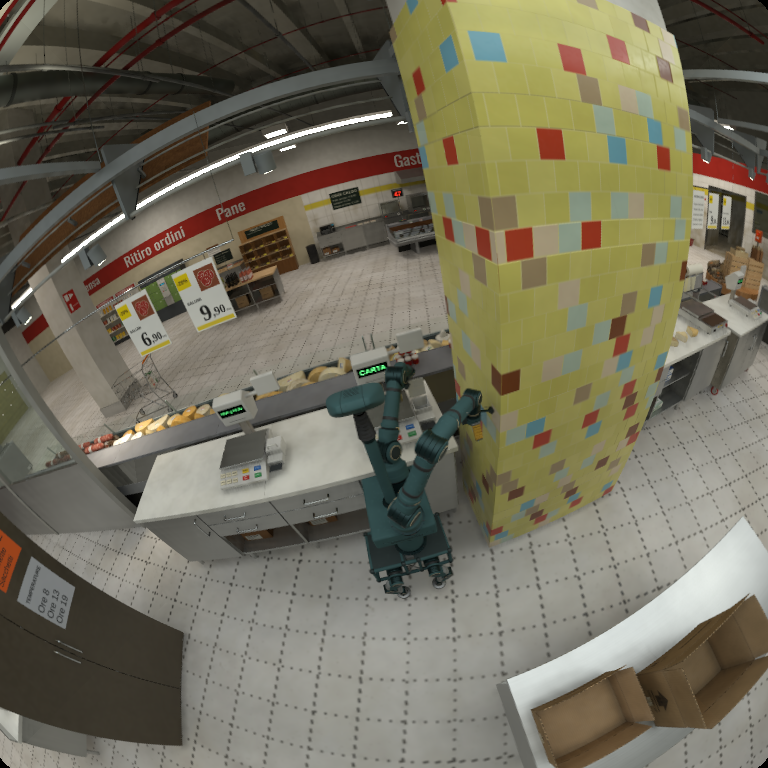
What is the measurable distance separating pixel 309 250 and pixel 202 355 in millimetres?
5492

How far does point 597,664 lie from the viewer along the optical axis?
0.71 m

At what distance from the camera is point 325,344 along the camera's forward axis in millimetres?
5138

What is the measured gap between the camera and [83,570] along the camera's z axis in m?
2.23

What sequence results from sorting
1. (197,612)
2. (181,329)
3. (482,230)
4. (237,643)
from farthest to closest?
(181,329) → (197,612) → (237,643) → (482,230)

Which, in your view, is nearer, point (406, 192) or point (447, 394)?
point (447, 394)

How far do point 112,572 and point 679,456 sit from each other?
5930 mm

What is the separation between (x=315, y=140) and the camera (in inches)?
321.96

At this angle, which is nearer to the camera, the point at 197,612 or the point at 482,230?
the point at 482,230

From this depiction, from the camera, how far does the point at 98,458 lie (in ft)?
8.14

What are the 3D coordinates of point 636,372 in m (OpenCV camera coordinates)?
(1.313, -0.060, 1.323)

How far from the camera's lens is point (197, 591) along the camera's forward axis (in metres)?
2.10

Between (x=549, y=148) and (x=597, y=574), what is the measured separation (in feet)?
8.04

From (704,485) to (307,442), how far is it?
3391 mm

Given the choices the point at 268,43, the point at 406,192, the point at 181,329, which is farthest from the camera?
the point at 406,192

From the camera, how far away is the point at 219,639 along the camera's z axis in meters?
1.74

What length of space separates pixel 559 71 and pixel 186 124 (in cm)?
180.6

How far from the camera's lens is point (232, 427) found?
2.42m

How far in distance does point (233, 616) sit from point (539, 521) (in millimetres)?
2476

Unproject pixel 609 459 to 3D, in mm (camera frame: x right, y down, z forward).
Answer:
(1506, 504, 1755)

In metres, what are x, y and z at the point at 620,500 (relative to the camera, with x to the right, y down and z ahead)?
(1.908, 0.940, 2.003)

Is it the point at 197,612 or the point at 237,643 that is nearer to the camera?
the point at 237,643

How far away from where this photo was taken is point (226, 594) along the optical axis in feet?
6.81
